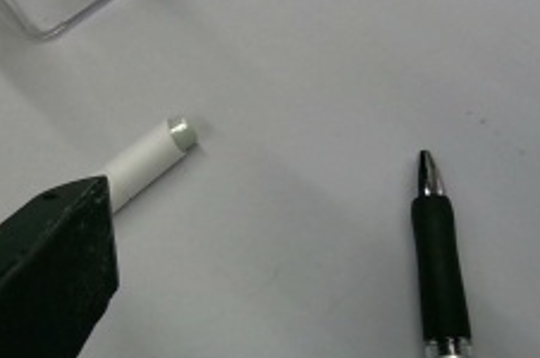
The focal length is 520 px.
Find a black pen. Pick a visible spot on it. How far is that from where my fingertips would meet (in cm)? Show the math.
Where the fingertips would meet: at (336, 192), depth ≈ 11.2 cm
Black pen: at (440, 270), depth ≈ 13.7 cm
Ahead = object depth − fingertip depth = 13.7 − 11.2 = 2.5 cm
Right of the fingertips ≈ 3.0 cm
Down from the fingertips ≈ 2.2 cm
Total distance = √(ahead² + right² + down²) = √(2.5² + 3.0² + 2.2²) = 4.5 cm
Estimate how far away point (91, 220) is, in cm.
8.3
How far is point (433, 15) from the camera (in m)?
0.188
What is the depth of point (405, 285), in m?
0.143
